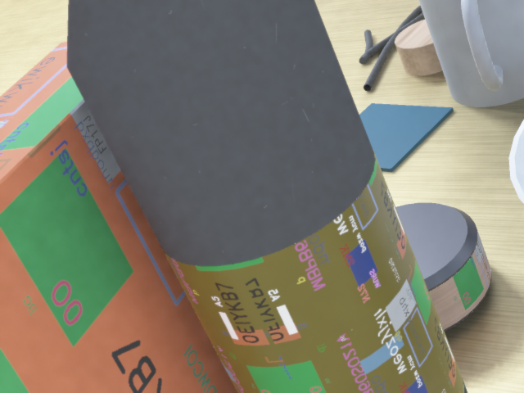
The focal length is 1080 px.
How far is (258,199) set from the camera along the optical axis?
359 mm

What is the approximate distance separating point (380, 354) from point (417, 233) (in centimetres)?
17.8

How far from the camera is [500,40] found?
2.291 ft

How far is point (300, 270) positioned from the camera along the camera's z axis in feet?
1.226

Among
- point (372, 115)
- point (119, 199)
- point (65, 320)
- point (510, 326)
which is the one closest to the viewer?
point (65, 320)

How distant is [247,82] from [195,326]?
13.4 centimetres

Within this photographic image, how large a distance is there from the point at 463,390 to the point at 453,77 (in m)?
0.333

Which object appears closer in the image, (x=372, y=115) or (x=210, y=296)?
(x=210, y=296)

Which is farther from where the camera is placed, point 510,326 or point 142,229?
point 510,326

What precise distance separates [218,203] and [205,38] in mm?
58

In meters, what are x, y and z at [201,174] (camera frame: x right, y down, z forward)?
(-0.020, -0.007, 0.355)

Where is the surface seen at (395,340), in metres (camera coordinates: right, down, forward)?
(0.050, 0.054, 0.401)

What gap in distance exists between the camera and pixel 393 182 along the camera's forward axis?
69.2 centimetres

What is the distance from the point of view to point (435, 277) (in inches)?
20.92

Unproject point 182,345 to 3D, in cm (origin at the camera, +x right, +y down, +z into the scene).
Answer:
(-3.2, 6.0, 43.2)

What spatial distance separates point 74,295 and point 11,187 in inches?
1.86

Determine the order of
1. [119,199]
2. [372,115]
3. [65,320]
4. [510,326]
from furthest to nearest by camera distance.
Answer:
[372,115], [510,326], [119,199], [65,320]

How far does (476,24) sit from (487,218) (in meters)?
0.126

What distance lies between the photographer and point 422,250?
0.553 metres

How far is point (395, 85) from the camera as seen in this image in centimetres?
81.0

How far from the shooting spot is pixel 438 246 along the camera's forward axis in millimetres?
550

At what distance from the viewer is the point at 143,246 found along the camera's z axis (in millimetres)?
416
